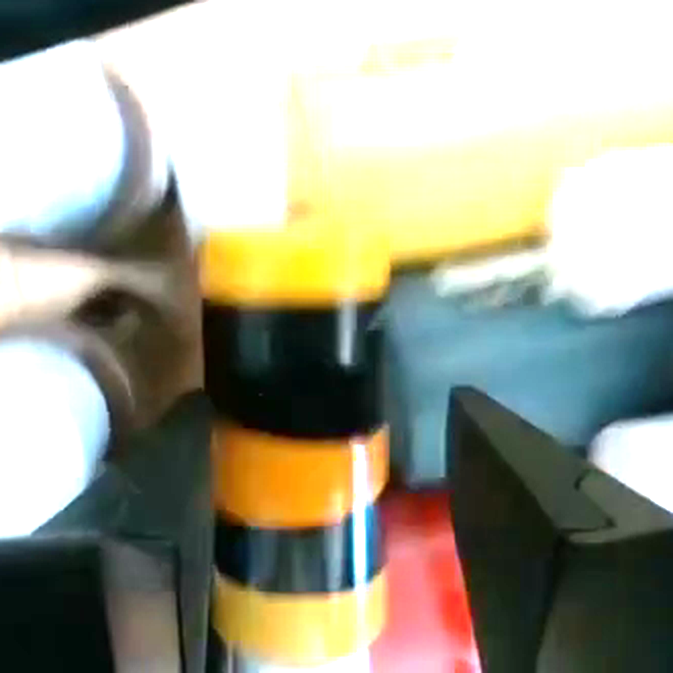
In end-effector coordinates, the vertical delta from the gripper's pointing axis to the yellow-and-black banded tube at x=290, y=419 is 0.006 m up.
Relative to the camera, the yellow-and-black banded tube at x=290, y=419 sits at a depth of 0.101 m.
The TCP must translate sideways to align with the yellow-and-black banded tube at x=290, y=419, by 0.006 m left.
